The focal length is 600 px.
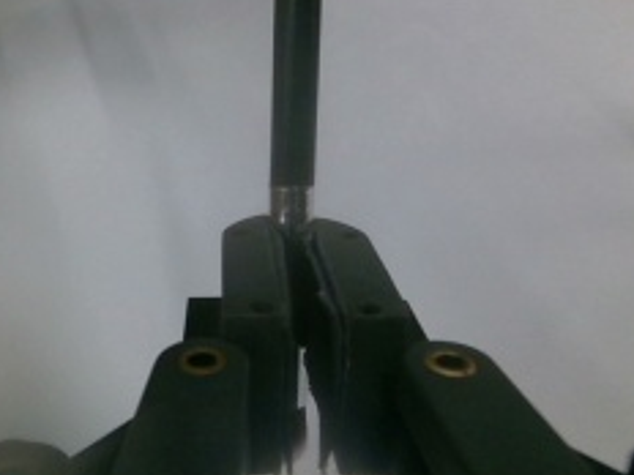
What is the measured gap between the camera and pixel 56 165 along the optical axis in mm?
277

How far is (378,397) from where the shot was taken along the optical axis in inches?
2.88

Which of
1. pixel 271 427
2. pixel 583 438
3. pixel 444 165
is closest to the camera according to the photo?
pixel 271 427

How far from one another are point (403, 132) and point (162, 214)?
115 millimetres

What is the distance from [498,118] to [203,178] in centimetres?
13.5

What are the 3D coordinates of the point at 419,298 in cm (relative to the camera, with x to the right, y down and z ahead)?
(3.7, 2.3, 22.8)

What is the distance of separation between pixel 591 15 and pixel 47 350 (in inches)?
11.89

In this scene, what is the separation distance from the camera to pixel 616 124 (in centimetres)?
27.3

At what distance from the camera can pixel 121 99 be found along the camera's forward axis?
30.2cm

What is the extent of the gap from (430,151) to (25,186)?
7.45 inches

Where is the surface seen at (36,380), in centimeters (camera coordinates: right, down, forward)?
(-10.6, 5.5, 21.3)

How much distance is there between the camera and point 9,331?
226 millimetres

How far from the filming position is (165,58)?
318 millimetres

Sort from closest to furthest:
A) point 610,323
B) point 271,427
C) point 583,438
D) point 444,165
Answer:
1. point 271,427
2. point 583,438
3. point 610,323
4. point 444,165

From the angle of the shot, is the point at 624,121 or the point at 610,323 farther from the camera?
the point at 624,121

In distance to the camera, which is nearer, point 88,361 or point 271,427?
point 271,427

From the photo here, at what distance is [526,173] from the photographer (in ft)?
0.852

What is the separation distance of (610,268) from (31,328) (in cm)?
22.2

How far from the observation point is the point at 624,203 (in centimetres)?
24.9

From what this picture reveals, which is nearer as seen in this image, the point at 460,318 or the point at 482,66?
the point at 460,318

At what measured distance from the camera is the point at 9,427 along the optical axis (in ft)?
0.666

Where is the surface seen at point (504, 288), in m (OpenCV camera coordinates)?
(0.067, 0.019, 0.229)

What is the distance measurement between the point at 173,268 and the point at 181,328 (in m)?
0.029
